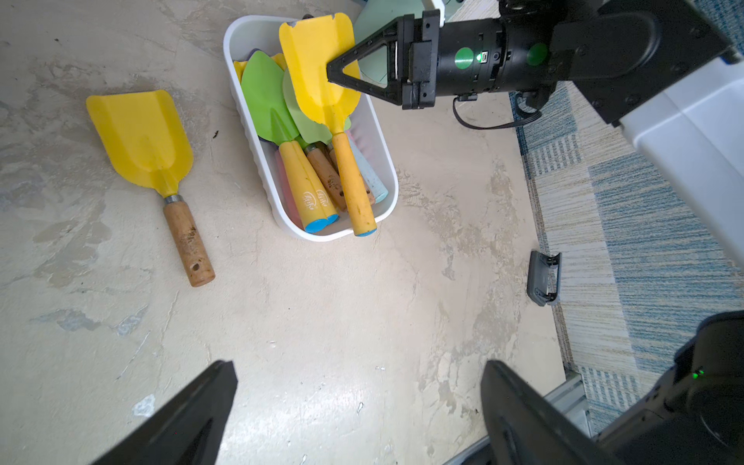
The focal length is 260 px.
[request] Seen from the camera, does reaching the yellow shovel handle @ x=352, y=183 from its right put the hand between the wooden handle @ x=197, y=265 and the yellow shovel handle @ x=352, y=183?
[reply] no
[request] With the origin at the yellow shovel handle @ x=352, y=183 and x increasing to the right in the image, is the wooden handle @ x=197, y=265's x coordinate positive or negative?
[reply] negative
